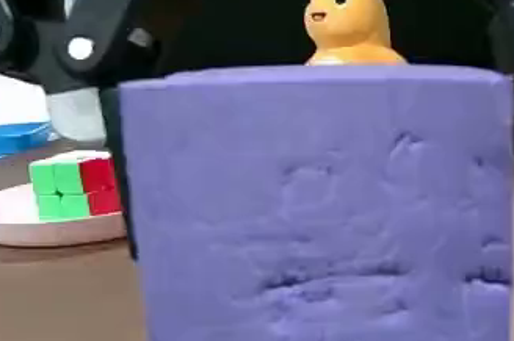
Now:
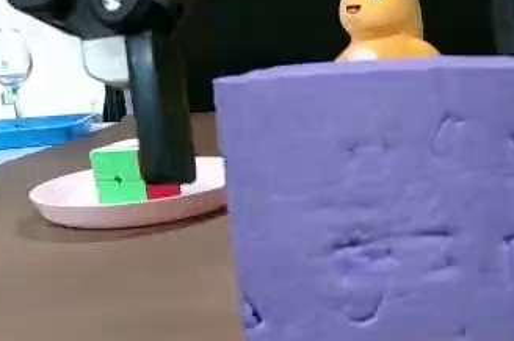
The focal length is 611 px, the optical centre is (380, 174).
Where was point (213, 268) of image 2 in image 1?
hidden
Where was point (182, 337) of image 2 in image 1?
out of view
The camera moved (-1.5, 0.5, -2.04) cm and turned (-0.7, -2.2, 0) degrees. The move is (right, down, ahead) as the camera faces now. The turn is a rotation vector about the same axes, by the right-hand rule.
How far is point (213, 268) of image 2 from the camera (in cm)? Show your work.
In image 1: hidden, so can't triangulate
Depth by eye ≈ 36.3 cm
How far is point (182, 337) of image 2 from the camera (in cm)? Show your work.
In image 1: out of view, so can't triangulate
Depth by eye ≈ 27.5 cm
